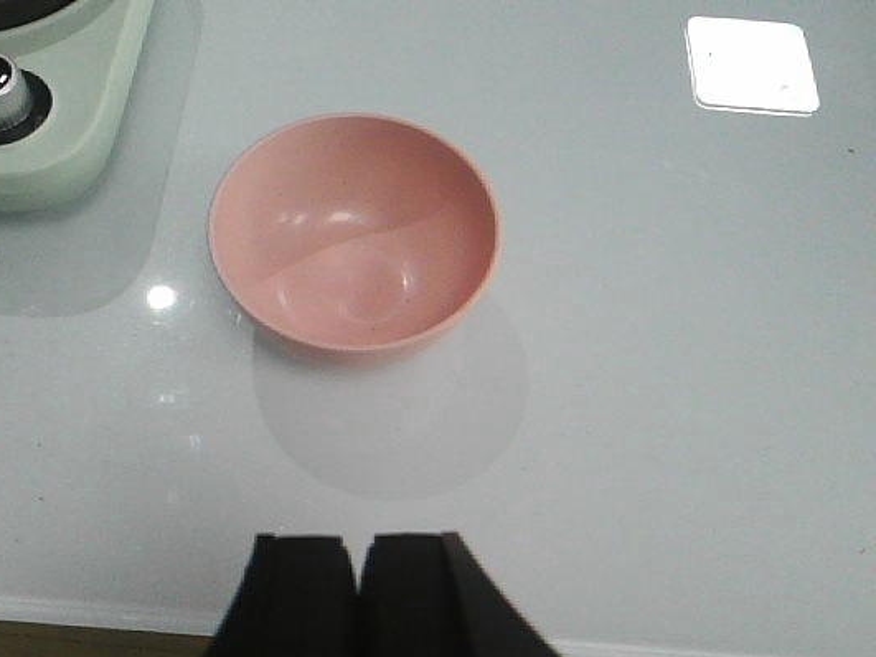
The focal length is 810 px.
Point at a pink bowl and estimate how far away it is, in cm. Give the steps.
Position in the image: (353, 226)
Edges: (210, 233), (497, 233)
Apparent size = 497 − 210 = 287 px
Real size ≈ 13.5 cm
Depth = focal length × real size / apparent size = 810 × 13.5 / 287 = 38.1 cm
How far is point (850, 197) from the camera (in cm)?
46.6
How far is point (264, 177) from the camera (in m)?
0.397
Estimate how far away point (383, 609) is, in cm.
9.6
